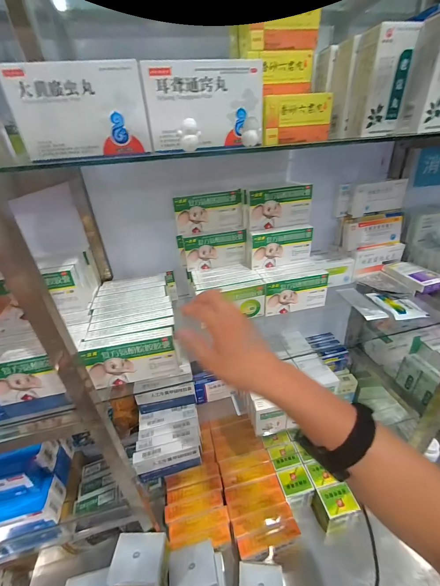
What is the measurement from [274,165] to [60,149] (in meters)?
0.383

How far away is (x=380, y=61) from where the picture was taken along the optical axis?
33.8 centimetres

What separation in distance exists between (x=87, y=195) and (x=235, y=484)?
80.1 cm

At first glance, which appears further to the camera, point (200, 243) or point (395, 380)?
point (395, 380)

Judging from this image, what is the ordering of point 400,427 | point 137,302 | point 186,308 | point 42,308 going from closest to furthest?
point 42,308 < point 186,308 < point 137,302 < point 400,427

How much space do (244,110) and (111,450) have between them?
21.17 inches

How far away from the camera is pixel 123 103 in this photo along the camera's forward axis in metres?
0.323

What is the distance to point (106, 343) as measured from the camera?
35.8 centimetres

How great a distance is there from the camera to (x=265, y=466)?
731mm

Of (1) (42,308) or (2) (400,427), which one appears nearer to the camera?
(1) (42,308)

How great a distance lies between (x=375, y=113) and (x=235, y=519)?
35.27 inches

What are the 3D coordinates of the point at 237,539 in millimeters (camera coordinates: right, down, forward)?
(43, 596, 615)

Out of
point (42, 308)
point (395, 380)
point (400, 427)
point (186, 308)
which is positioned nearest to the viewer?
point (42, 308)

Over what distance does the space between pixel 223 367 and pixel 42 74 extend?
397mm

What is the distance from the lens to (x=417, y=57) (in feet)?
1.110

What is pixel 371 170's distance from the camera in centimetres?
57.4

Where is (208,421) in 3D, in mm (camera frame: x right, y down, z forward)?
(-37, 430, 848)

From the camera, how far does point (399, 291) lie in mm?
549

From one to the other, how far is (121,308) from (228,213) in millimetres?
275

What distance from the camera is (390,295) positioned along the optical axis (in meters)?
0.532

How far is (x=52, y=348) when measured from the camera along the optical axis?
278mm

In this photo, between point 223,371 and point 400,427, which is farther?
point 400,427

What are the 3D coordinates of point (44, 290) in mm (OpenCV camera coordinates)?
(-183, -3, 265)
